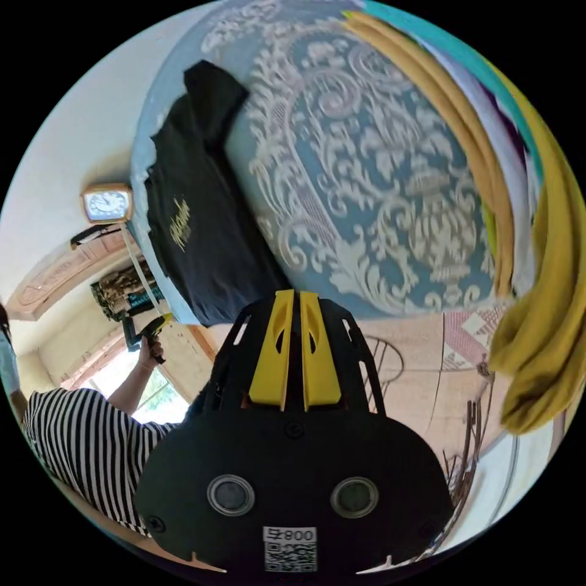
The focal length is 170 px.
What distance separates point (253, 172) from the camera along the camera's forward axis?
0.689ft

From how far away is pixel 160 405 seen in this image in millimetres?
2566

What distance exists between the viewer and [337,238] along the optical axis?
0.638ft

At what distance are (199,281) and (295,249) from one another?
0.39 meters

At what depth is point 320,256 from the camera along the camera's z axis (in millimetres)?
222

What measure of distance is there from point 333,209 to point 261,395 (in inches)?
7.61

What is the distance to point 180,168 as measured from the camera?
0.934ft

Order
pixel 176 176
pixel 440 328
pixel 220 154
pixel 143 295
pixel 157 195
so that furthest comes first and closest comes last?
pixel 143 295 > pixel 440 328 > pixel 157 195 > pixel 176 176 > pixel 220 154

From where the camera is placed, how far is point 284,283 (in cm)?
28.5

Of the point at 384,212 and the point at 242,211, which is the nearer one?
the point at 384,212

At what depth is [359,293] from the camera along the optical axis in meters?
0.21

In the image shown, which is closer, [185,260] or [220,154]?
[220,154]

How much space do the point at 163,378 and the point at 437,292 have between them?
432.8cm

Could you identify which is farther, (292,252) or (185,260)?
(185,260)

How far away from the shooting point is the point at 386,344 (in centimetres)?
91.6

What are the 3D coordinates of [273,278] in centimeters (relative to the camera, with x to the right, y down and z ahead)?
(-3.5, -3.4, 28.2)

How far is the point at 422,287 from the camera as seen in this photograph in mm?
159

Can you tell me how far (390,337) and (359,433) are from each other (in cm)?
101.0

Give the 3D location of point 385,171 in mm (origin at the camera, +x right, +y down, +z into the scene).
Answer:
(89, -125, 126)

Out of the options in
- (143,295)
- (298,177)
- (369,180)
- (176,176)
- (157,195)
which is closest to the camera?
(369,180)

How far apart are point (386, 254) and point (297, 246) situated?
0.399 feet

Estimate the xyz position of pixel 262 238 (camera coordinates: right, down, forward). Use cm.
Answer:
(-5.4, -9.9, 27.1)

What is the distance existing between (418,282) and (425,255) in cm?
3.2
